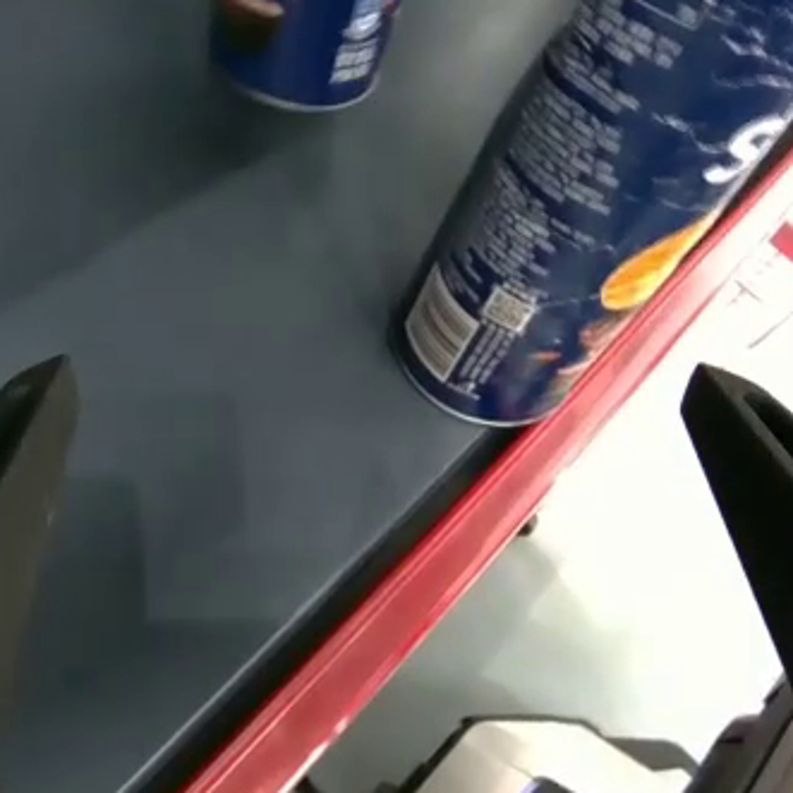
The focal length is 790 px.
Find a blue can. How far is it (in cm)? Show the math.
Location: (298, 27)
Endpoints: (212, 44), (384, 44)
Size in pixels = 384 - 212 = 172 px
Actual size ~ 6.3 cm
Depth = focal length * actual size / size in pixels = 790 * 6.3 / 172 = 28.9 cm
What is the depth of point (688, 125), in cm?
15.5
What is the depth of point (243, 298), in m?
0.265
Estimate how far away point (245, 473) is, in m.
0.234
